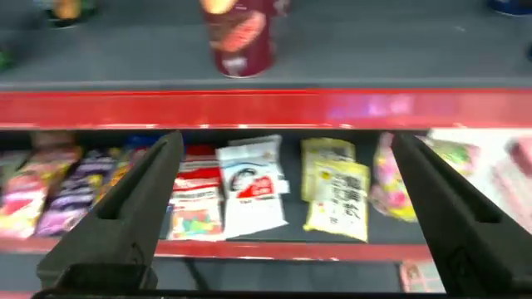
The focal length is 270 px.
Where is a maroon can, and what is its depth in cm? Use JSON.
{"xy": [237, 17], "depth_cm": 22.4}
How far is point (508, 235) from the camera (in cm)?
7.1
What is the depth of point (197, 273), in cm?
92.2
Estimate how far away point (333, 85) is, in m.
0.260
